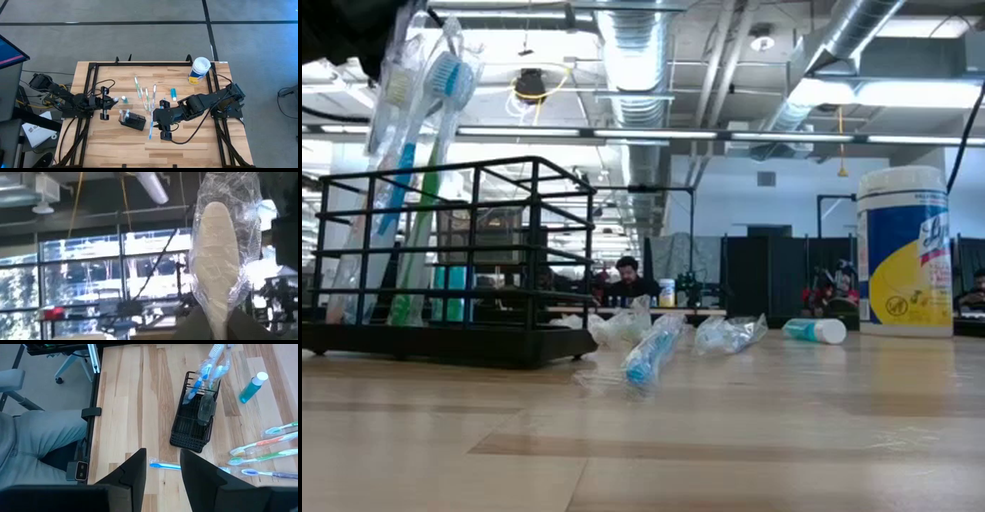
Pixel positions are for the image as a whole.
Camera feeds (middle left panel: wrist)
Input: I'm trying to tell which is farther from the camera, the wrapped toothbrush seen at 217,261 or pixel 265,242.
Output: Pixel 265,242
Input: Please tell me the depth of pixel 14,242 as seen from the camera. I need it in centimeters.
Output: 519.4 cm
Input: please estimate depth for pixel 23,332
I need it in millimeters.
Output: 4995 mm
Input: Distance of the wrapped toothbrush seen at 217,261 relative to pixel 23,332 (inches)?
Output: 211.6 in
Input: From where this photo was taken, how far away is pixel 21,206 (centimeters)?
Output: 525.0 cm
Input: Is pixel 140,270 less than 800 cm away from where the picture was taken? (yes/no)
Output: Yes
